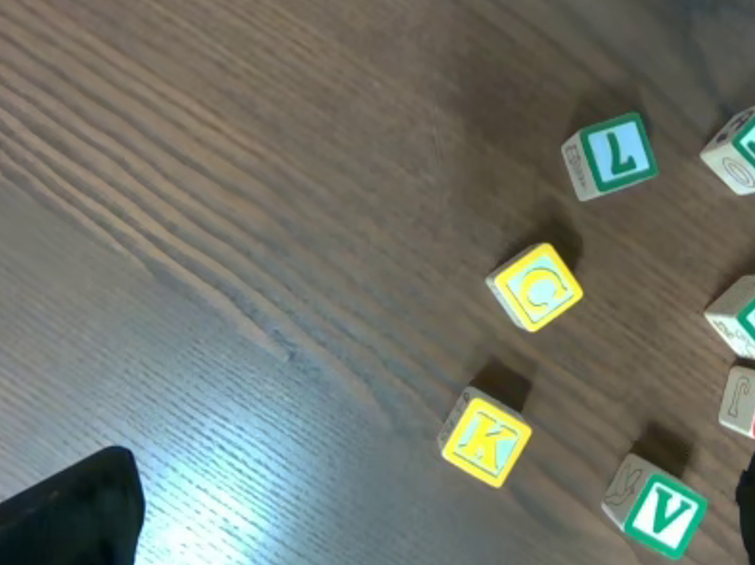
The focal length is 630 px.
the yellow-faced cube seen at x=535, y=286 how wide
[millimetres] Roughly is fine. 32
